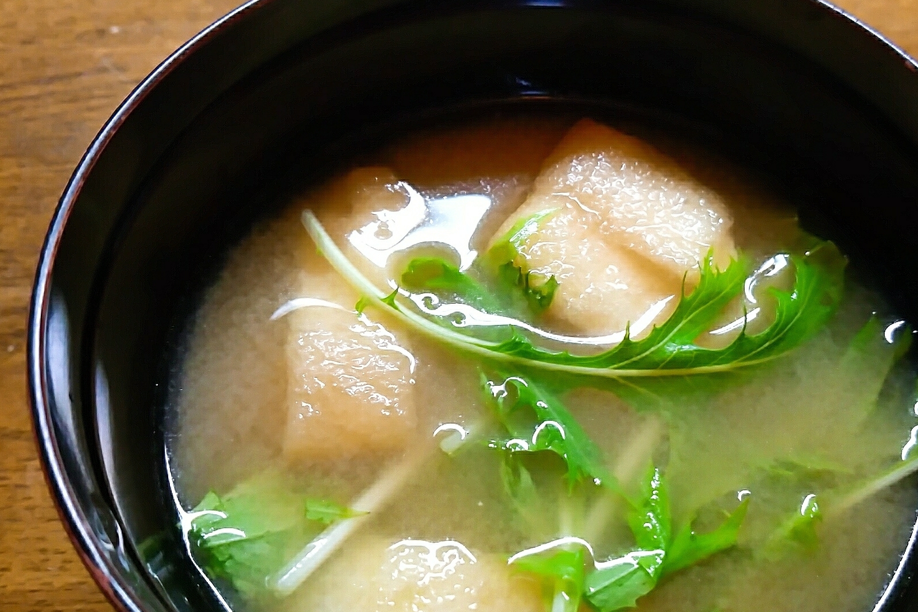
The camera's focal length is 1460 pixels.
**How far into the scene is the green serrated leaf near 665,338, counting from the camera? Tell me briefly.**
The camera is 17.7 centimeters from the green serrated leaf near 665,338.

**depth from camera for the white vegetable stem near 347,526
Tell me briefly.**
About 17.0 centimeters from the camera.

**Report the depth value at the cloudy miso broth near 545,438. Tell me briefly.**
Approximately 17.3 centimeters.

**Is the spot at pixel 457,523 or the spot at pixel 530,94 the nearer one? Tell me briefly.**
The spot at pixel 457,523 sits closer.

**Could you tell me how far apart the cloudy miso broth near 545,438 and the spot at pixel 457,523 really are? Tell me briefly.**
The distance is about 1.4 centimeters.

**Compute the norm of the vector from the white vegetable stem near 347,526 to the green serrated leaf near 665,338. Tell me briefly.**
It comes to 4.4 centimeters.

